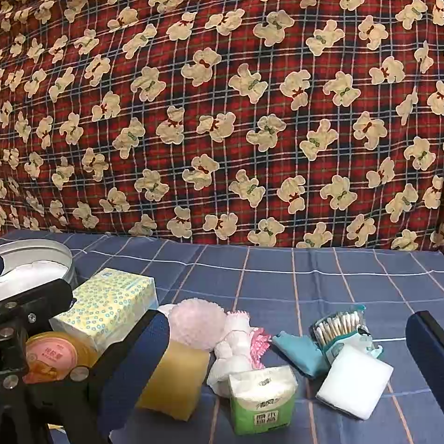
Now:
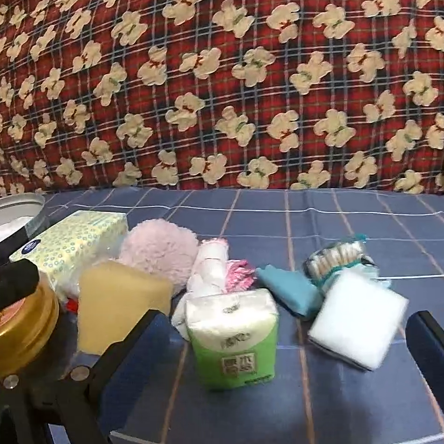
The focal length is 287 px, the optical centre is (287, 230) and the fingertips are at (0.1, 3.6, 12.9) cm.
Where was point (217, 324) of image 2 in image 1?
[255, 394]
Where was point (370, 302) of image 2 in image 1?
[364, 371]
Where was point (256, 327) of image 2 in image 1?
[282, 394]
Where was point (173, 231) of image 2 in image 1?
[207, 310]
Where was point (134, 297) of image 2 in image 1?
[184, 370]
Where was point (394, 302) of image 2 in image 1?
[383, 369]
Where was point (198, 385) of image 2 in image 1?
[230, 430]
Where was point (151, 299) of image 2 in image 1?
[196, 371]
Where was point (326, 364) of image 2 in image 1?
[329, 414]
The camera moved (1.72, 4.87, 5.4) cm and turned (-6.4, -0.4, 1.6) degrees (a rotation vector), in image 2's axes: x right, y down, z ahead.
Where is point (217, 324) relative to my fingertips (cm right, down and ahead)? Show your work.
Same point in image 1: (255, 394)
Lens distortion: large, but it mostly cancels out here
Without the rotation = (255, 394) rotated by (6.4, 0.4, -1.6) degrees = (263, 355)
Disparity in x = 263 - 217 = 46 px
Pixels from centre = 263 - 287 = -24 px
Depth = (focal length · move right - pixels from centre · move ahead) / disparity = (287 · 1.72 - (-24) · 5.4) / 46 = (493.64 - (-129.6)) / 46 = 623.24 / 46 = 13.5 cm
Right of the camera ≈ -3.5 cm
Down from the camera ≈ 4.7 cm
Offset = (right, down, depth) - fingertips = (-3.5, 4.7, 13.5) - (0.1, 3.6, 12.9) = (-3.6, 1.1, 0.6) cm
Between the fingers? maybe
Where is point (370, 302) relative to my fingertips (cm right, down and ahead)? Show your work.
Same point in image 1: (364, 371)
Lens distortion: too large to triangulate
Estimated depth ≈ 18.4 cm
Right of the camera ≈ 5.6 cm
Down from the camera ≈ 4.9 cm
Offset = (right, down, depth) - fingertips = (5.6, 4.9, 18.4) - (0.1, 3.6, 12.9) = (5.5, 1.3, 5.5) cm
Between the fingers? no
